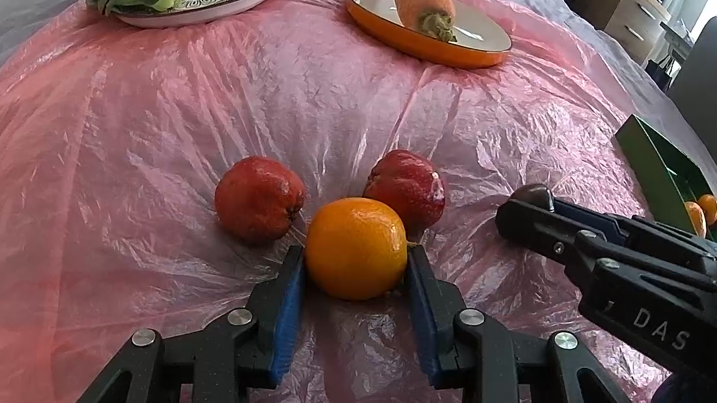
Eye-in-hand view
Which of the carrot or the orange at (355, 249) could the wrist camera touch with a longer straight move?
the carrot

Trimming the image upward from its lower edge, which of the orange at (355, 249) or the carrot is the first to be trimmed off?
the orange

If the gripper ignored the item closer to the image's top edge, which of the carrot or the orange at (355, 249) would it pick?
the orange

